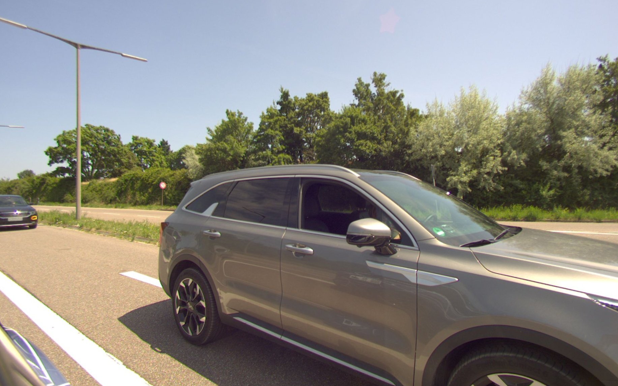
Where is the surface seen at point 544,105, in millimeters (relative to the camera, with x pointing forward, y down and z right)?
(21655, -5398, 15000)

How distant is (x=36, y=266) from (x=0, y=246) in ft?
15.2

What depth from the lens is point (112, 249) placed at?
30.6ft

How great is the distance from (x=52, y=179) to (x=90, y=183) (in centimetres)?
1433

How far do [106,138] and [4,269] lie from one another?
5871 centimetres

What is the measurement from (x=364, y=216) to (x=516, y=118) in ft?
72.9

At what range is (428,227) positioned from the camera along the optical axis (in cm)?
348

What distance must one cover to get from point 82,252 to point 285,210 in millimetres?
7472

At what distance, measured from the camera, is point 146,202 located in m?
38.4

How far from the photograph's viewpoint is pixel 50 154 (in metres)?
52.9

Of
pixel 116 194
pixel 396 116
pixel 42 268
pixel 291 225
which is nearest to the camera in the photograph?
pixel 291 225

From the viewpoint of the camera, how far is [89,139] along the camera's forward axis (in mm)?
53967

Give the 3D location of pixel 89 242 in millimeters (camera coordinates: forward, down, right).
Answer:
(10679, 1536, -7040)

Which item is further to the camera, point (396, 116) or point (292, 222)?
point (396, 116)

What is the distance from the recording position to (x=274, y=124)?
29171 millimetres

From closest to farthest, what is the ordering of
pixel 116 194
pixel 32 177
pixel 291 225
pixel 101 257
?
pixel 291 225, pixel 101 257, pixel 116 194, pixel 32 177

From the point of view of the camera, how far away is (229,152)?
2808cm

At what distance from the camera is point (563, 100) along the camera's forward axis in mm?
20489

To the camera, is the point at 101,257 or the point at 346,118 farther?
the point at 346,118

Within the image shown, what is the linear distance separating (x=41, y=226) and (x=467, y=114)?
86.2 feet

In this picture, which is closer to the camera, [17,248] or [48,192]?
[17,248]

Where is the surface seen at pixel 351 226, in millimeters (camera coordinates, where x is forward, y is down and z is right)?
(4043, 386, 513)

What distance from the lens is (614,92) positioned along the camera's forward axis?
20278 millimetres
